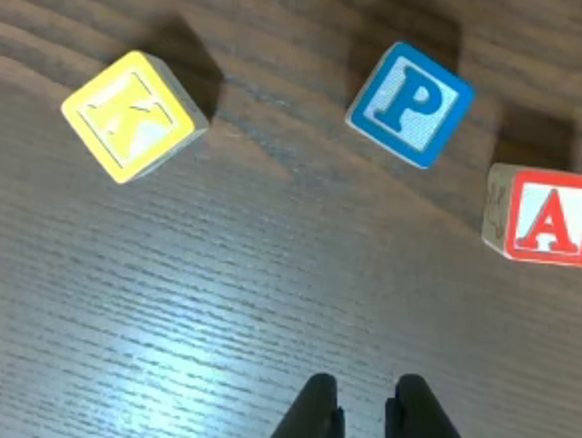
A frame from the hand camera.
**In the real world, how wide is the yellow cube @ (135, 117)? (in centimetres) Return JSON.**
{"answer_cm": 3.3}

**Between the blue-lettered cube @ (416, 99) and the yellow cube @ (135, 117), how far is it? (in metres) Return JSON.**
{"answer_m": 0.086}

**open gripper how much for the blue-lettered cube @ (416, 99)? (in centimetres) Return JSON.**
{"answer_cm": 3.1}

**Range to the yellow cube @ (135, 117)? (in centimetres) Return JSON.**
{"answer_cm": 19.7}

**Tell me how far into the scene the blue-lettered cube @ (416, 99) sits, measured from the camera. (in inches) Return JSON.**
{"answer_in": 8.0}

